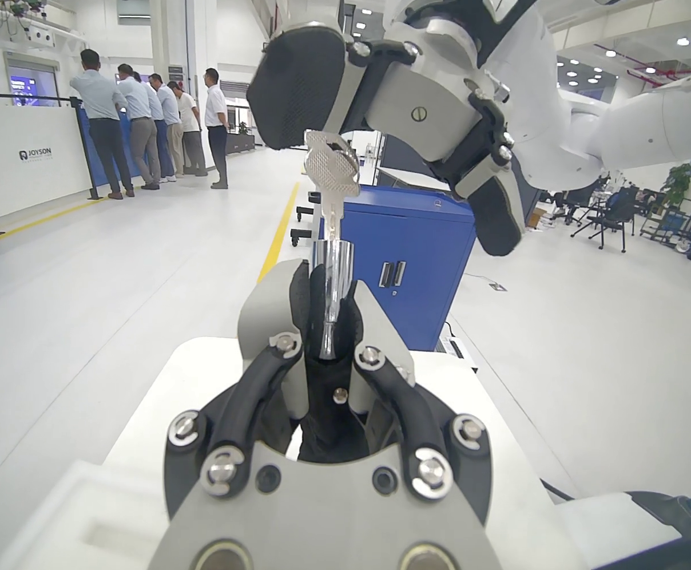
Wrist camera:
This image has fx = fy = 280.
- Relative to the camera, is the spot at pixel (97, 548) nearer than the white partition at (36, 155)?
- yes
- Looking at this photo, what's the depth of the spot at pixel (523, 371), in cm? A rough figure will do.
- 158 cm
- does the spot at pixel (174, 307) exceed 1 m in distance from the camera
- yes
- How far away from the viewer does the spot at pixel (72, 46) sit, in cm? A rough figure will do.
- 408 cm
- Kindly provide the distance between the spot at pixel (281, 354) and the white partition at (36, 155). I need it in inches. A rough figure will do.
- 159 in
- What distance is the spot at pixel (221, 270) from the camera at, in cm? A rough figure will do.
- 206 cm
